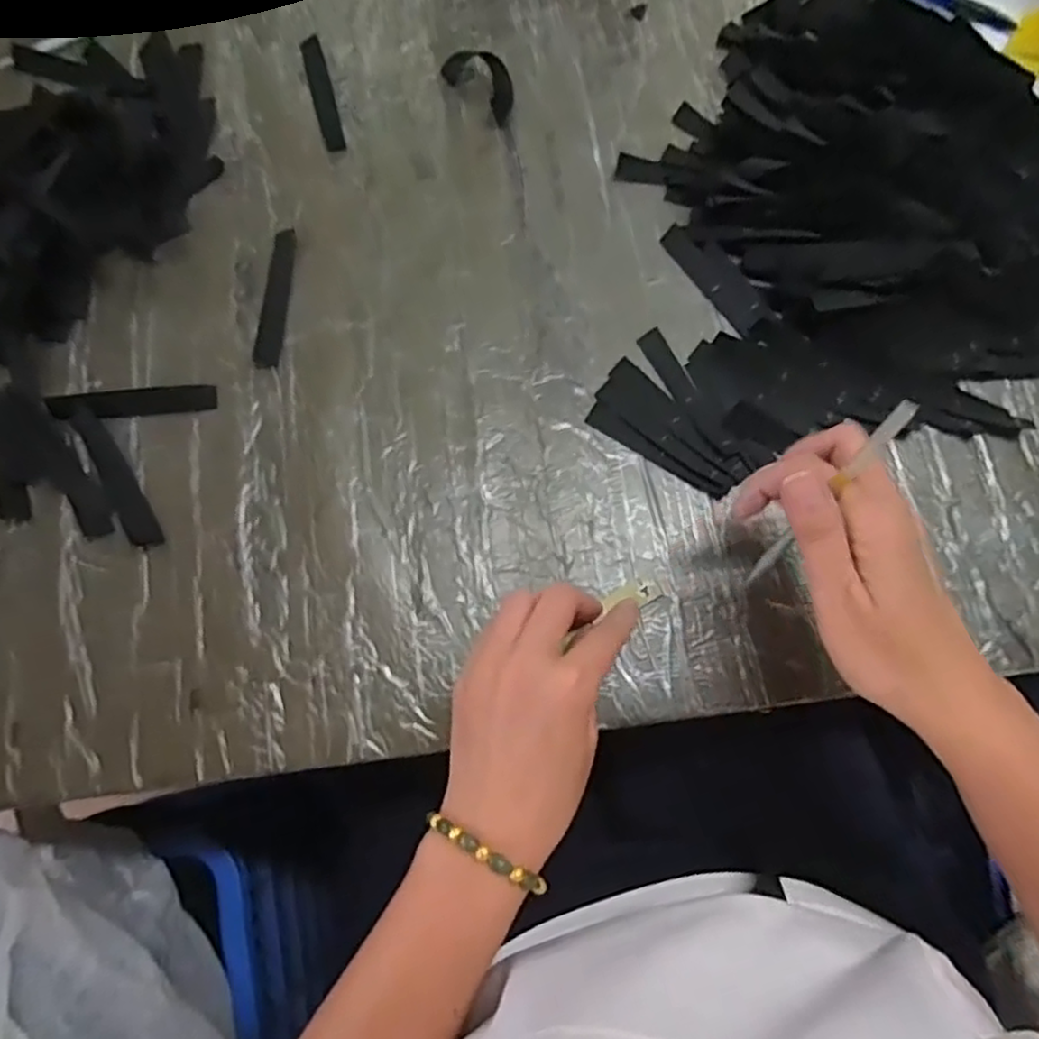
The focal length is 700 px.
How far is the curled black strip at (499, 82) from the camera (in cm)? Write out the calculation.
Edges: (447, 58), (511, 113)
True span ≈ 5.7 cm
Span in the image = sqrt((511 - 447)^2 + (113 - 58)^2) = 84 px
Distance from the camera = focal length * true span / span in the image = 700 * 5.7 / 84 = 47.5 cm
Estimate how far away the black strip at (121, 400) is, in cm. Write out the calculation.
Edges: (46, 409), (217, 397)
True span ≈ 9.9 cm
Span in the image = sqrt((217 - 46)^2 + (409 - 397)^2) = 171 px
Distance from the camera = focal length * true span / span in the image = 700 * 9.9 / 171 = 40.5 cm
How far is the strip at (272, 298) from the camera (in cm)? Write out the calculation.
Edges: (289, 228), (264, 369)
True span ≈ 8.8 cm
Span in the image = sqrt((289 - 264)^2 + (369 - 228)^2) = 143 px
Distance from the camera = focal length * true span / span in the image = 700 * 8.8 / 143 = 43.1 cm
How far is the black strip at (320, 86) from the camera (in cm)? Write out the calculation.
Edges: (307, 38), (338, 152)
True span ≈ 7.9 cm
Span in the image = sqrt((338 - 307)^2 + (152 - 38)^2) = 118 px
Distance from the camera = focal length * true span / span in the image = 700 * 7.9 / 118 = 46.9 cm
